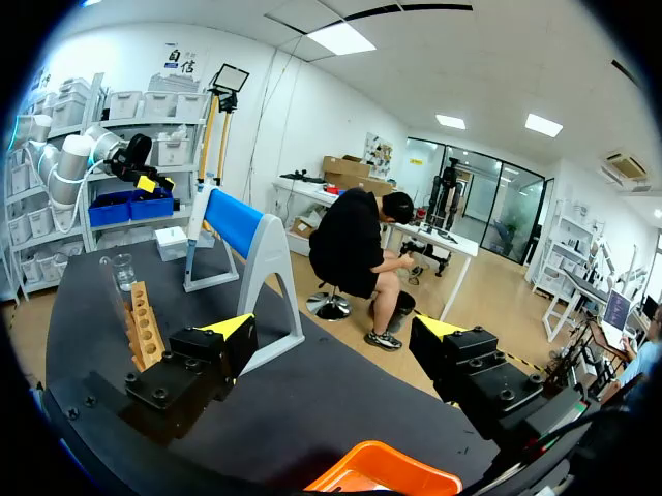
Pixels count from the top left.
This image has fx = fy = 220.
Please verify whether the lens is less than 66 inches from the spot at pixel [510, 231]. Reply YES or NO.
NO.
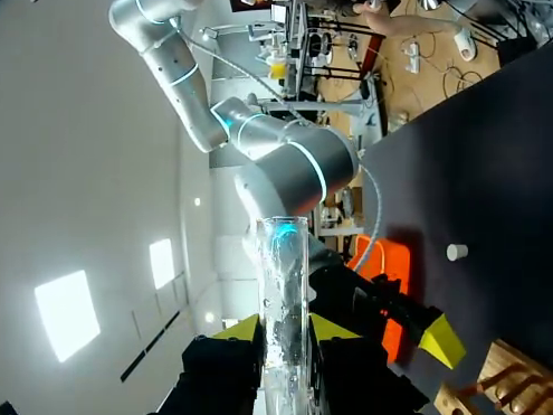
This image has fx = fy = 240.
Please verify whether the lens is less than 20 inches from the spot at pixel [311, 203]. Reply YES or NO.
YES.
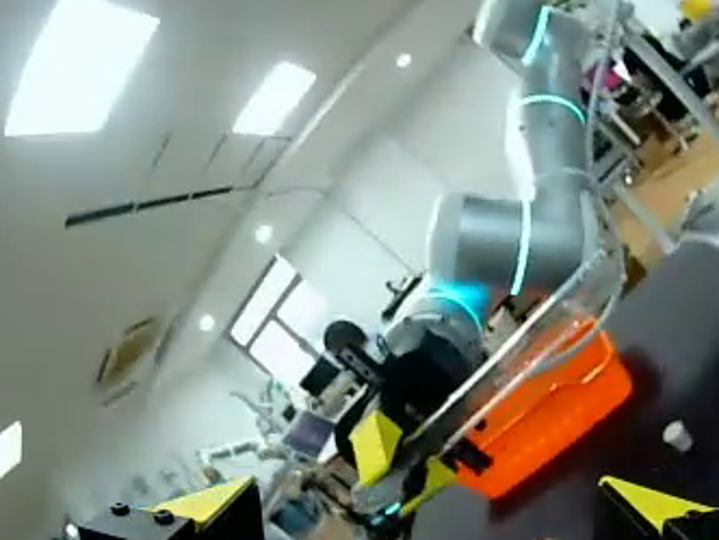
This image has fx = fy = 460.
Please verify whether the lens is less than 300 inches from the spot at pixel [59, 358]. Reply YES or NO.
YES.
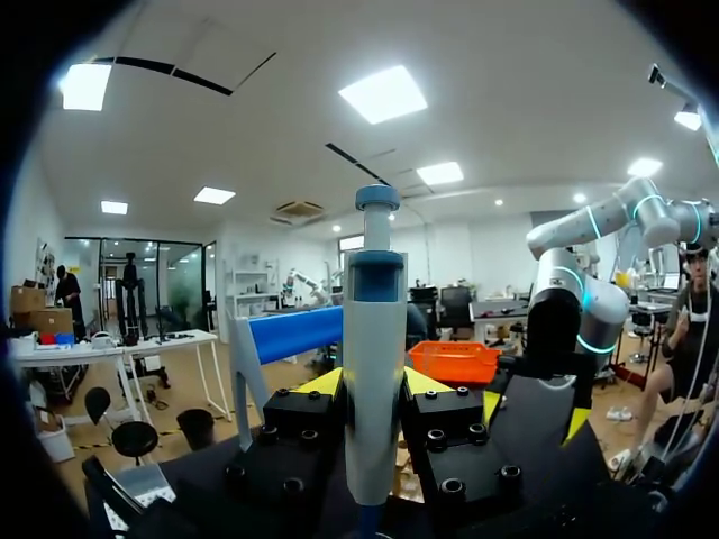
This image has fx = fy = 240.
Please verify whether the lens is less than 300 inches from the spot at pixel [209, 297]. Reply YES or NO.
YES.
